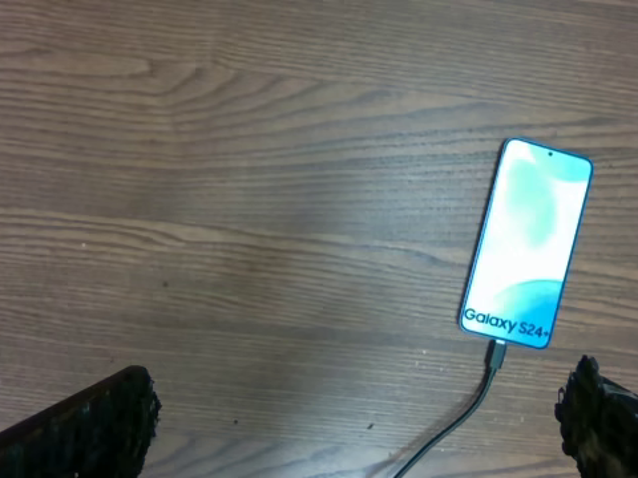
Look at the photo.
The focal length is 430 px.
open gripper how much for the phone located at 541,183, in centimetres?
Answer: roughly 7.5 cm
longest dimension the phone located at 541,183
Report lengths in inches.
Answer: roughly 6.2 in
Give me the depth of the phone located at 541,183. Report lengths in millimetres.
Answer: roughly 340 mm
